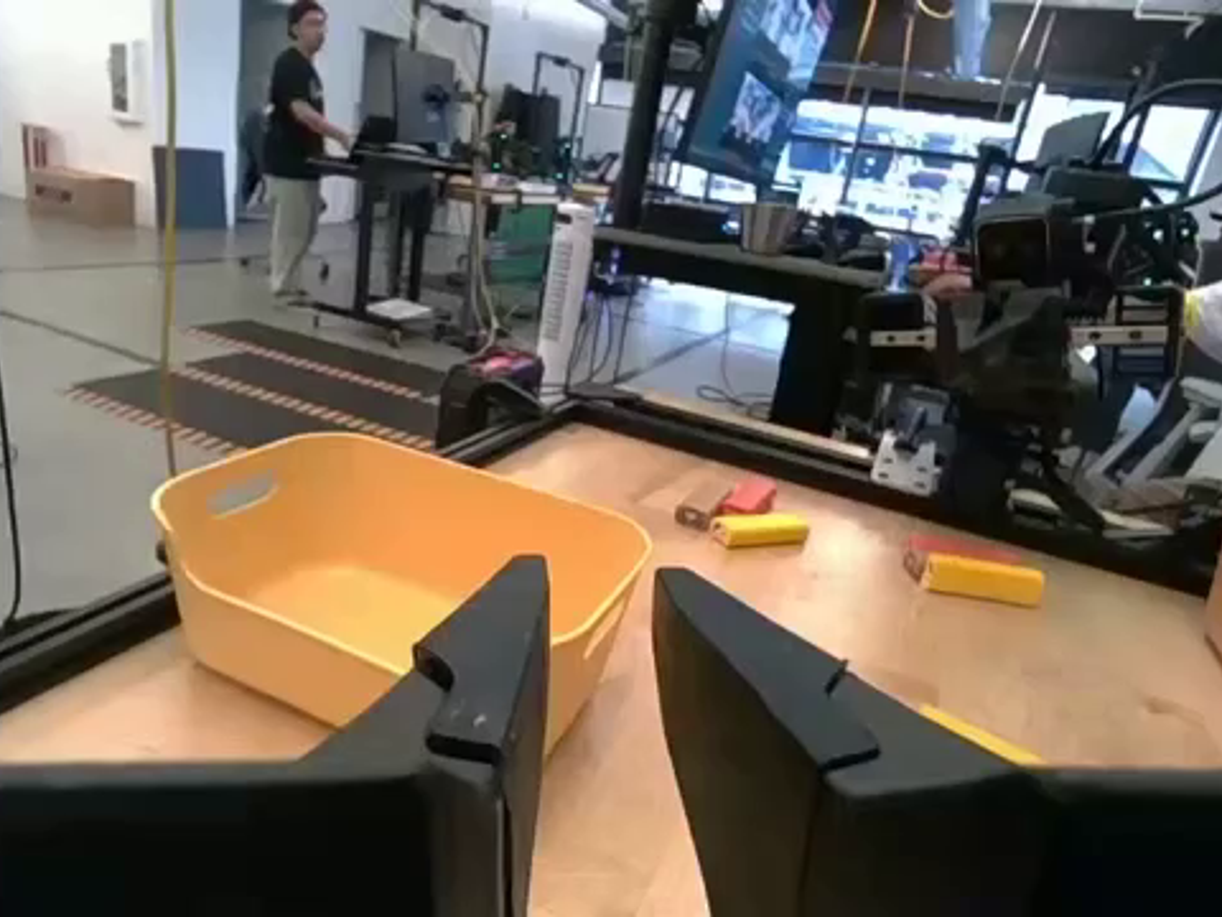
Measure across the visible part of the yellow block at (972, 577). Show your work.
Actual size ≈ 7.9 cm
Edges: (926, 571), (1042, 588)
Size in pixels = sqrt((1042 - 926)^2 + (588 - 571)^2) = 117 px
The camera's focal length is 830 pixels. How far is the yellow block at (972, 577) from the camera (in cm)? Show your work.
Depth = focal length * actual size / size in pixels = 830 * 7.9 / 117 = 56.0 cm
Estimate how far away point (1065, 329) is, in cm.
50.2
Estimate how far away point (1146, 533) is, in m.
0.655
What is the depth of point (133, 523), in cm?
222.5
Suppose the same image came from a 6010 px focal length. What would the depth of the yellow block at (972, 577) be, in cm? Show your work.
Depth = focal length * actual size / size in pixels = 6010 * 7.9 / 117 = 405.8 cm
